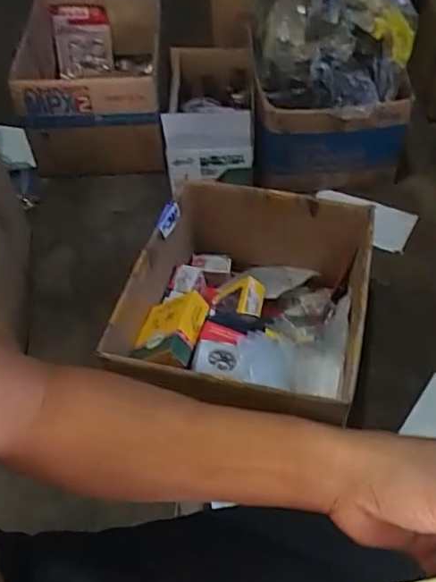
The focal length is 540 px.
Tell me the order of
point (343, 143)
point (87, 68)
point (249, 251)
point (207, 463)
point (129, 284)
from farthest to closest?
point (87, 68) > point (343, 143) > point (249, 251) > point (129, 284) > point (207, 463)

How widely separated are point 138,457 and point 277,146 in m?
0.972

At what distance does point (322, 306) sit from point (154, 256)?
0.305 meters

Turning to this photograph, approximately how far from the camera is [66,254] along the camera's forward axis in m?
1.117

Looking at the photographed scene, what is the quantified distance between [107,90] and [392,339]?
30.80 inches

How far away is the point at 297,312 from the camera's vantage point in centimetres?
98.5

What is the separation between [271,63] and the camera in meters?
1.173

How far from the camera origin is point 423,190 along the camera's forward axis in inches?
50.00

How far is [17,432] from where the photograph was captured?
370mm

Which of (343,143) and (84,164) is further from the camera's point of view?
(84,164)

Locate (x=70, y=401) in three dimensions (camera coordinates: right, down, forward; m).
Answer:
(-0.103, 0.078, 0.377)

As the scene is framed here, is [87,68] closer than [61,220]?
No

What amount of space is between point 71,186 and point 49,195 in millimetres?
56

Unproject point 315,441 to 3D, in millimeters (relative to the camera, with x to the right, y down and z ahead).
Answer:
(58, 89, 308)

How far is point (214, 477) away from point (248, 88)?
1.094m

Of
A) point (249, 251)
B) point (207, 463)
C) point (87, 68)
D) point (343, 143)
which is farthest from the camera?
point (87, 68)

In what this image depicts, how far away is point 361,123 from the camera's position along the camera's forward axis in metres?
1.148

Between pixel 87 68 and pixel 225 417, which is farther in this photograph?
pixel 87 68

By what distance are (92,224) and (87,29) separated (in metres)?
0.591

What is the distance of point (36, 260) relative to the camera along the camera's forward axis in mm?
1130

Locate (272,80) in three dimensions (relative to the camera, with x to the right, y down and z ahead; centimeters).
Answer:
(11.8, -44.7, 119.8)

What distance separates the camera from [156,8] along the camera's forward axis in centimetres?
141.9

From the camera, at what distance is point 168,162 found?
4.037 feet
